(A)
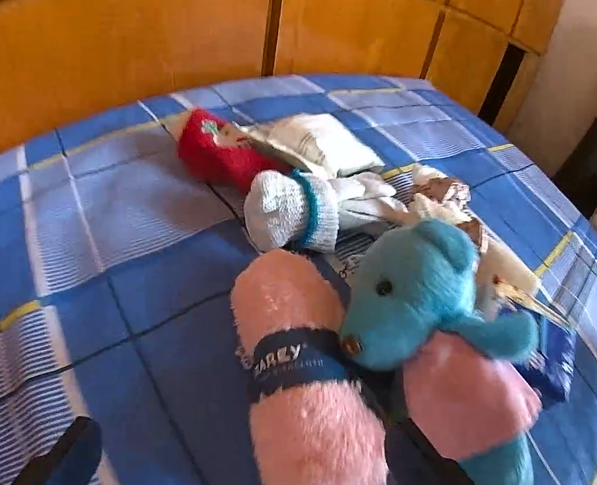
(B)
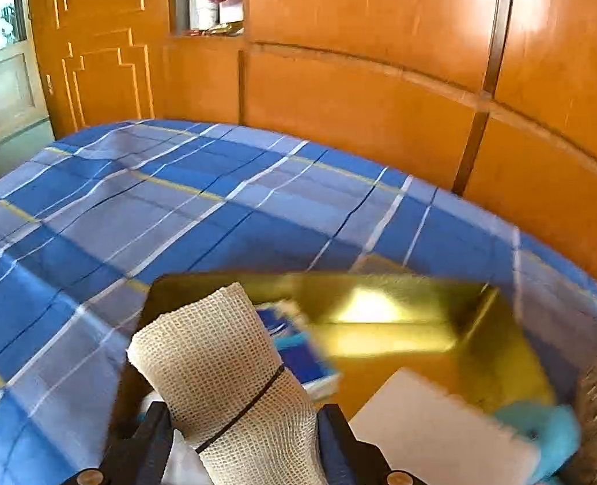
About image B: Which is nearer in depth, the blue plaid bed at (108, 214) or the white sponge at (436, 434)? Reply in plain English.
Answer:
the white sponge
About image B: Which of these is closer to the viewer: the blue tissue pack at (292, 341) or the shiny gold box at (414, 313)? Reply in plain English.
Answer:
The closer one is the blue tissue pack.
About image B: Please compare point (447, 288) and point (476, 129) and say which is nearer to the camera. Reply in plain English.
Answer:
Point (447, 288), I think.
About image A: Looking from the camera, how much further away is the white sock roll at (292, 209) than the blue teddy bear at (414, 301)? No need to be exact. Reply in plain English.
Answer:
Something like 67 mm.
